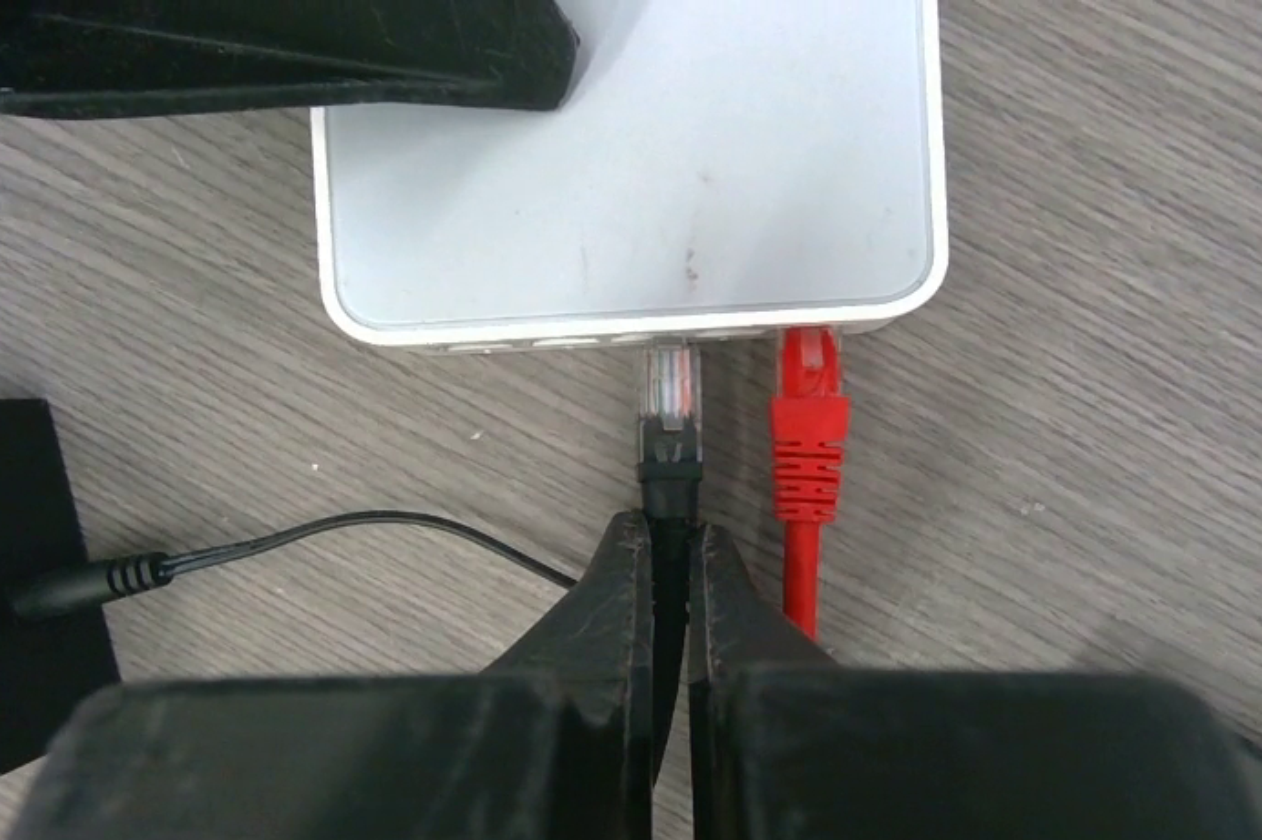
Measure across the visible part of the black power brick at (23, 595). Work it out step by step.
Actual span ≈ 6.6 cm
Edges: (23, 401), (23, 764)
Apparent span = 764 - 401 = 363 px
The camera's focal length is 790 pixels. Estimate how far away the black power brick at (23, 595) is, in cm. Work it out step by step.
Depth = focal length · actual span / apparent span = 790 · 6.6 / 363 = 14.4 cm
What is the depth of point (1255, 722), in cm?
15.1
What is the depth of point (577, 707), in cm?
4.0
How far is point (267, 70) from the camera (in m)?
0.096
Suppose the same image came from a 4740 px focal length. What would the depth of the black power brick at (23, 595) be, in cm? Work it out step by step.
Depth = focal length · actual span / apparent span = 4740 · 6.6 / 363 = 86.2 cm
